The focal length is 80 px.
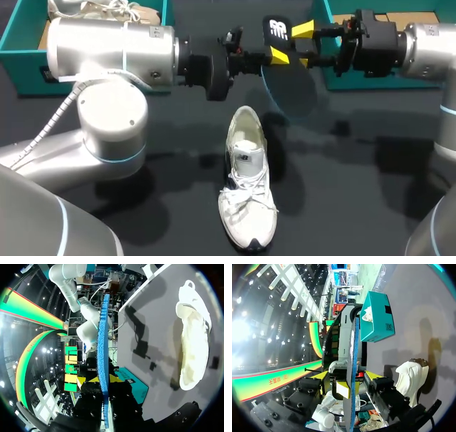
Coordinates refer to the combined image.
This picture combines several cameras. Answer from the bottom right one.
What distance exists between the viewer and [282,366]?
4406 millimetres

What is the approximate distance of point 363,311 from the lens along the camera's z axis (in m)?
0.659

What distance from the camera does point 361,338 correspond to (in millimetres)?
737

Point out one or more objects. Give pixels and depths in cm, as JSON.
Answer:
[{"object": "insole", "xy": [353, 369], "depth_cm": 10.7}]

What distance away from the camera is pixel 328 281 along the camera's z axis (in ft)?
21.059

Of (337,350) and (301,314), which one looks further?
(301,314)

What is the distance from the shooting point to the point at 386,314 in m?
0.376

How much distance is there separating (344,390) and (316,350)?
7161 mm

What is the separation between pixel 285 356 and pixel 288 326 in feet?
7.651

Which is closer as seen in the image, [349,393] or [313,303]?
[349,393]

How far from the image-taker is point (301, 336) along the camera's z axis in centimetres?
623.0

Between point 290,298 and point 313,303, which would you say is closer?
point 290,298

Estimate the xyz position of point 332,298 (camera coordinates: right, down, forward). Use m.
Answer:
(-1.296, -5.168, 7.021)

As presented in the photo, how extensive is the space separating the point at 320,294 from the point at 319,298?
547 mm

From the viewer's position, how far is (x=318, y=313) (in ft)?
23.652

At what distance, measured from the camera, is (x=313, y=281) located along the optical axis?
5496 millimetres

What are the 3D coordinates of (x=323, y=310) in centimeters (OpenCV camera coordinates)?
(-215.0, -390.8, 728.9)

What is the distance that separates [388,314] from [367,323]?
0.375 metres
